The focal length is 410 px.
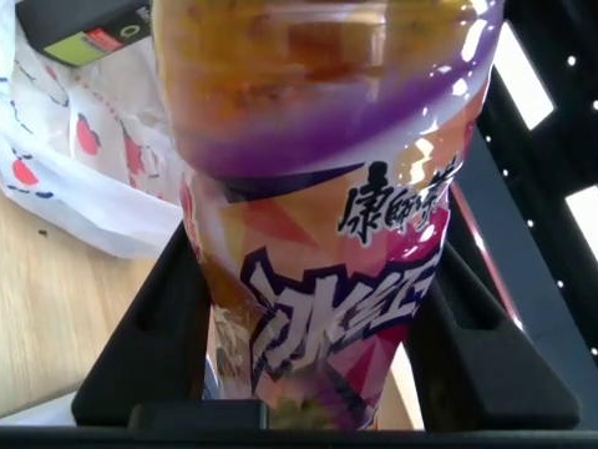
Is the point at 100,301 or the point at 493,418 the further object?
the point at 100,301

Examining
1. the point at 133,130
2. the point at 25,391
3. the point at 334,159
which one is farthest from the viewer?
the point at 133,130

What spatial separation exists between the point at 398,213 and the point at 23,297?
0.169 metres

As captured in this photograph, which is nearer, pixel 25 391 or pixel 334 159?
pixel 334 159

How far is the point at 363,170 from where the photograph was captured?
0.066 meters

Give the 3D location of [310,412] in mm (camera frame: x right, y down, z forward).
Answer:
(3, 44, 96)

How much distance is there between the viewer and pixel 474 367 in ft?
0.246

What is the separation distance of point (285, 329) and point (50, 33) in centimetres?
27.4

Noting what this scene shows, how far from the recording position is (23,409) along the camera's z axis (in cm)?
14.7

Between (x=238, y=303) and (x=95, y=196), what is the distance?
143 mm

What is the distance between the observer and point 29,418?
14.9cm

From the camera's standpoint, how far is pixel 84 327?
0.197 meters

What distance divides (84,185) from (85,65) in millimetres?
172

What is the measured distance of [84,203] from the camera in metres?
0.191

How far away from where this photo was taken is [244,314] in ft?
0.278

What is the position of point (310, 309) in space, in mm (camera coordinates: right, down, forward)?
(2, 17, 79)

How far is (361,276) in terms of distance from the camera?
7.6 cm

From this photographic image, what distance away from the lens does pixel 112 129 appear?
308 millimetres

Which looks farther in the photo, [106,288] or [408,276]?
[106,288]

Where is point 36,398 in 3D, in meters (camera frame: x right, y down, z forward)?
(-0.104, 0.069, 0.155)

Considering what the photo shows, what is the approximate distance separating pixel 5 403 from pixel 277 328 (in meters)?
0.125

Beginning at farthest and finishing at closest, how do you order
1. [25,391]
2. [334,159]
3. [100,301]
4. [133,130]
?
[133,130] > [100,301] > [25,391] > [334,159]

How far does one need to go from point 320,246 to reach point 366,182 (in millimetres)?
14
